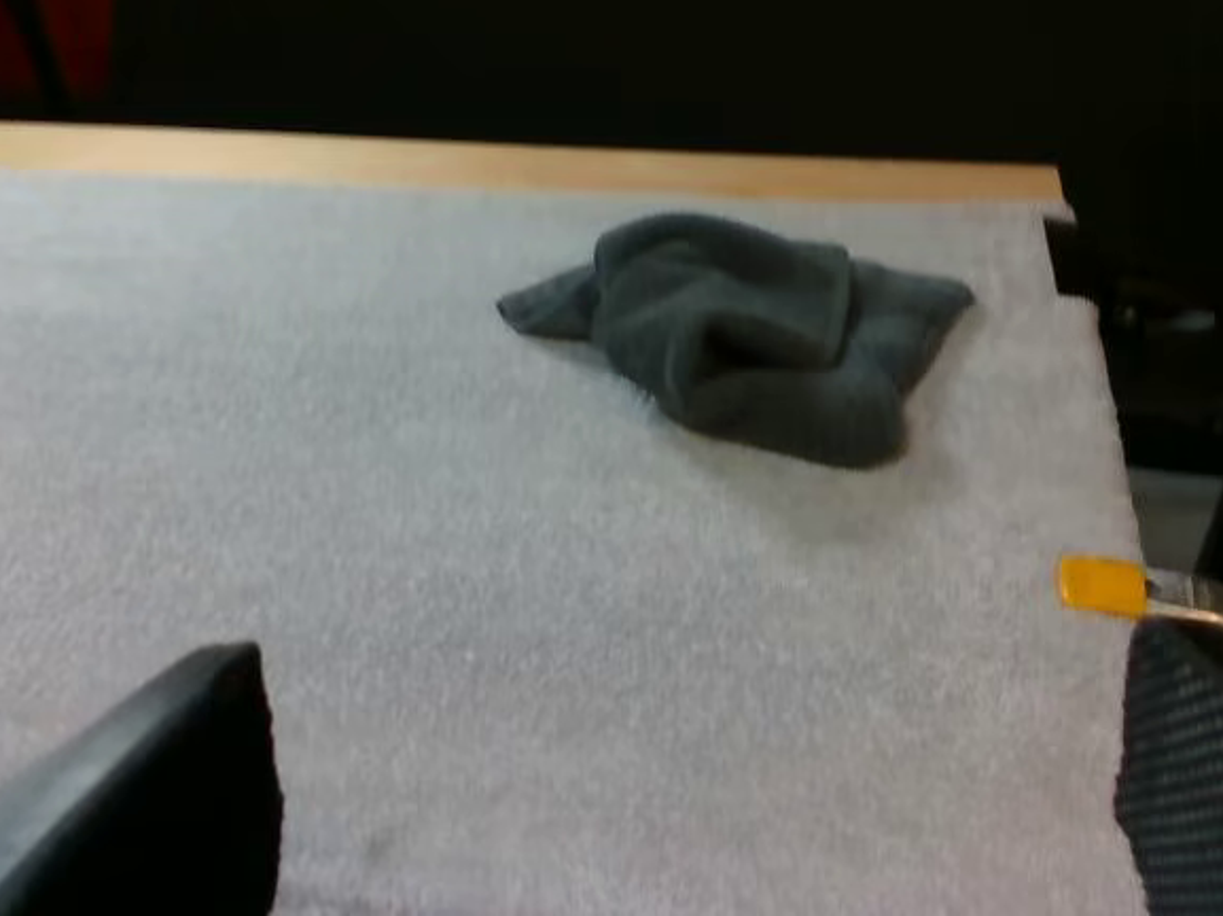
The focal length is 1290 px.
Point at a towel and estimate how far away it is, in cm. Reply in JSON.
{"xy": [770, 342], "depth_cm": 60.4}
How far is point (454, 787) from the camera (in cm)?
48.3
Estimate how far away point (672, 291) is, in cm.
63.6
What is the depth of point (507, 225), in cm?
75.9
